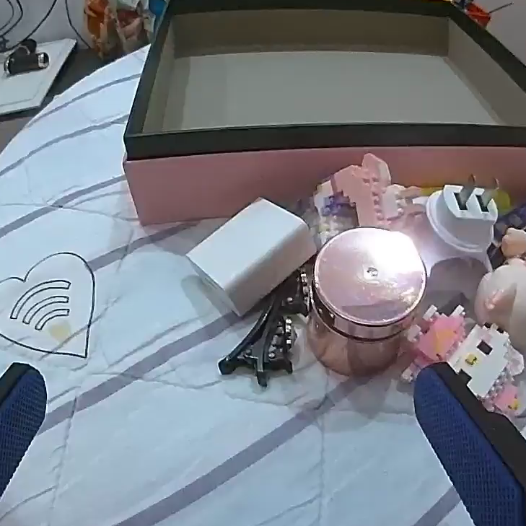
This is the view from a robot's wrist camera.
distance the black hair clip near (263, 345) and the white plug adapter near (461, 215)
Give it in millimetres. 106 millimetres.
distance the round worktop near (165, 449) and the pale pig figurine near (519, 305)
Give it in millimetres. 162 millimetres.
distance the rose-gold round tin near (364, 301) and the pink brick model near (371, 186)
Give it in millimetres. 68 millimetres.
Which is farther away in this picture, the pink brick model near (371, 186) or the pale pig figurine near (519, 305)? The pink brick model.
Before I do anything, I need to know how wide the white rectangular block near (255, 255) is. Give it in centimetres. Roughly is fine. 5 centimetres.
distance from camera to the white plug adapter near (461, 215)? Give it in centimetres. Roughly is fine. 18 centimetres.
